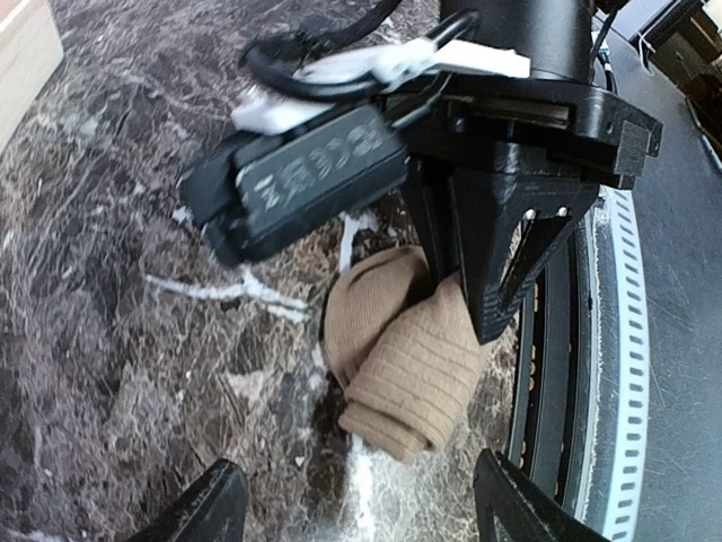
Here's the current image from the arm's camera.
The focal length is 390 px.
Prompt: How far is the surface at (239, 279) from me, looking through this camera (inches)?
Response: 6.2 in.

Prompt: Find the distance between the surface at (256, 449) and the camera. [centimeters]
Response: 13.7 cm.

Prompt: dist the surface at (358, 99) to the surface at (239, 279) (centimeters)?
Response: 10.2 cm.

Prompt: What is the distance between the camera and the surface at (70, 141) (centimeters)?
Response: 15.2 cm.

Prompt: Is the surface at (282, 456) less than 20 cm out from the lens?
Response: Yep.

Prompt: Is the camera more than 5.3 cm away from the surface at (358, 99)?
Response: Yep.

